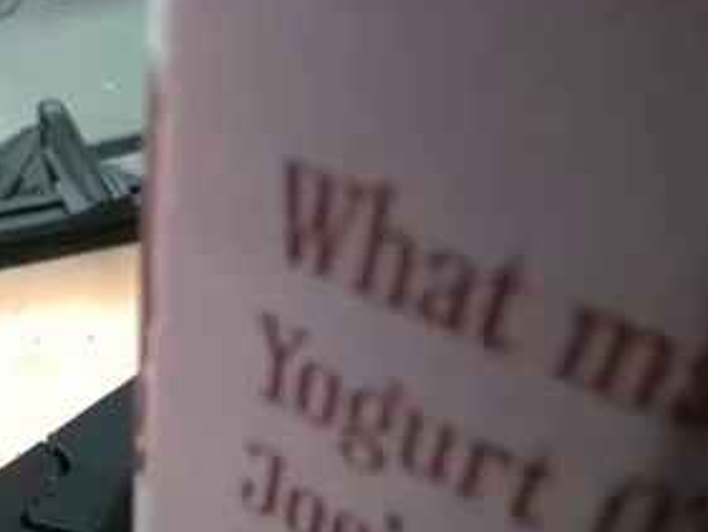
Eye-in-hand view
[request] Let me know the depth of point 109,76. A rough figure will do.
[reply] Roughly 234 centimetres.
[request] How far is point 520,452 to point 109,76? A rough figure will do.
[reply] Roughly 247 centimetres.
[request] Is point 520,452 less than 2.4 centimetres out from the lens?
[reply] No.
[request] If I'm looking through this camera, how far away is point 39,49? A rough figure will do.
[reply] Roughly 245 centimetres.
[request] Is the gap between the camera and point 253,520 smaller than 3 centimetres?
[reply] No.
[request] what is distance of point 603,109 to the camera
A rough figure will do.
[reply] Roughly 4 centimetres.
